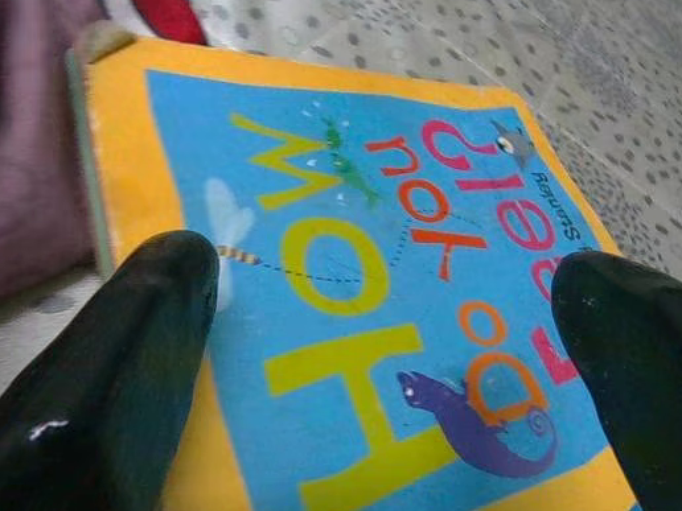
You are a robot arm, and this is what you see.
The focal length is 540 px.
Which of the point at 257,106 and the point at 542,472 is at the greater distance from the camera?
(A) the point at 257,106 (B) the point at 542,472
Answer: A
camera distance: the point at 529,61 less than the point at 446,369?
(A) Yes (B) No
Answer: B
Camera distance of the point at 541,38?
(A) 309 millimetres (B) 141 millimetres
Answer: A
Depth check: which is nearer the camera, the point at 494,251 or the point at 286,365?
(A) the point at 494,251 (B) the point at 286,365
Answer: B
